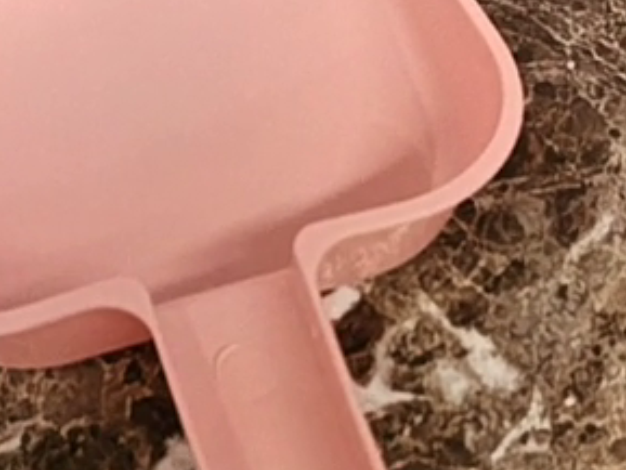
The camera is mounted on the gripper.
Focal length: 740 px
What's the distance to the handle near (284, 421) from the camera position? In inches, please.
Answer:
4.2 in
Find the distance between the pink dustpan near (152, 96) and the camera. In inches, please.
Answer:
6.5 in
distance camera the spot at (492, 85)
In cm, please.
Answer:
14.4 cm
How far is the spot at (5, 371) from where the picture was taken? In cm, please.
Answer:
13.8 cm
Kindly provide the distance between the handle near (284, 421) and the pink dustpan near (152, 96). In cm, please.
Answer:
8.7 cm
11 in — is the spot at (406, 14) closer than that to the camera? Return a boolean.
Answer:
True
